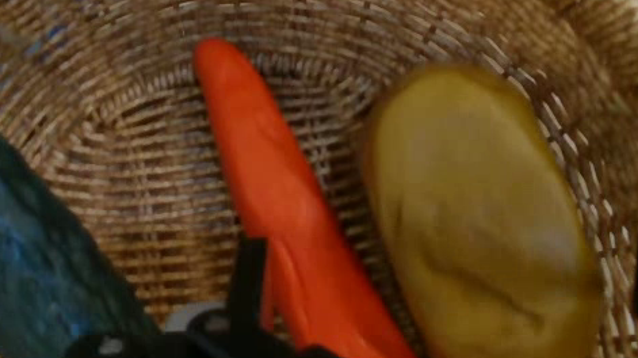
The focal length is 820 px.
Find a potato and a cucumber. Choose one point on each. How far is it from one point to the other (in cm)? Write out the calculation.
Potato: at (492, 256), depth ≈ 19.9 cm
Cucumber: at (2, 243), depth ≈ 19.6 cm
Offset in the image plane ≈ 11.7 cm
Depth offset = 19.9 − 19.6 = 0.3 cm
Total distance = √(offset in the image plane² + depth offset²) = √(11.7² + 0.3²) = 11.7 cm
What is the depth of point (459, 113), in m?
0.207
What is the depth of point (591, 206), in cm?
23.0
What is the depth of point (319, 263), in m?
0.229
